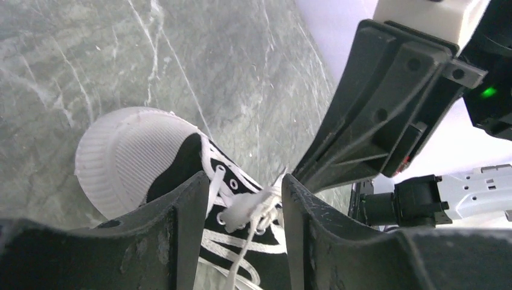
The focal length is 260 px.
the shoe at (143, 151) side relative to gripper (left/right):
Left.
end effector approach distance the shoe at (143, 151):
21 millimetres.
